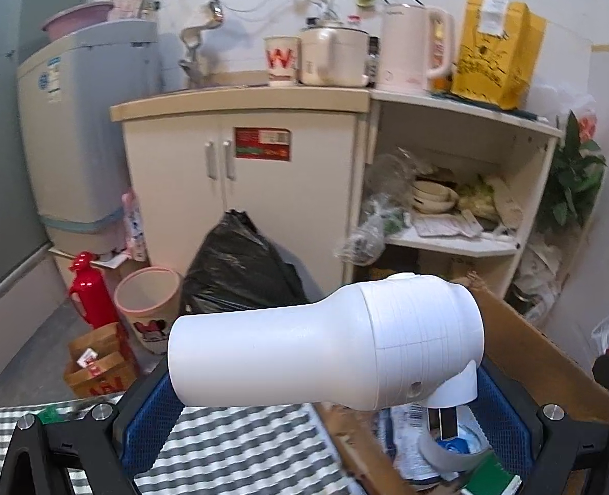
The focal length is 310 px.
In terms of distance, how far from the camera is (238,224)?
0.762m

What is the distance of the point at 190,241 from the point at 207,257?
0.568 ft

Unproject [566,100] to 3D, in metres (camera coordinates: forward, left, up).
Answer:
(0.611, -0.765, 0.450)

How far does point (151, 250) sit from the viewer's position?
3.279 ft

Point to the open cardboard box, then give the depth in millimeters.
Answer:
[538,366], 263 millimeters

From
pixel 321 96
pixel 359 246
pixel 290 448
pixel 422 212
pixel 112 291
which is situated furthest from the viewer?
pixel 112 291

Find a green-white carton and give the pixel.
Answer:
(490, 486)

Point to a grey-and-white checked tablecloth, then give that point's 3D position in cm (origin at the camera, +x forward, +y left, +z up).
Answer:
[248, 484], at (23.6, 5.9, -22.5)

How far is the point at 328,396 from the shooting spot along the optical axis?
0.087 m

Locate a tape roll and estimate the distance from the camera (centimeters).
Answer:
(447,453), 24.1 centimeters

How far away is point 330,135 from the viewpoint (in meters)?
0.665

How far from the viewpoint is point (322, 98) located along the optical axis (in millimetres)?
611

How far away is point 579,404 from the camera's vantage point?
20.6 centimetres

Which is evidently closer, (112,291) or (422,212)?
(422,212)

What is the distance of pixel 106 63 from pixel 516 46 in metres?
1.150

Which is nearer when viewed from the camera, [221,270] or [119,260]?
[221,270]

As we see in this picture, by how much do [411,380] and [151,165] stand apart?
925 millimetres

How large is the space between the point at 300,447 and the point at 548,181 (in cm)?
90.1

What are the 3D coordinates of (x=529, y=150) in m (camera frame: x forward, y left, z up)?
(0.683, -0.622, 0.280)

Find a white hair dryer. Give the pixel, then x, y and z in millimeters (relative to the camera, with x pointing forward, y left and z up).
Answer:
(324, 346), at (88, -6, -28)

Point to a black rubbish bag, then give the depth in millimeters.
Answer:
(237, 264), 758 millimeters

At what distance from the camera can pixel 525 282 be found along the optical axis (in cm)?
89.1

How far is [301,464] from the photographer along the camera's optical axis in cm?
25.1
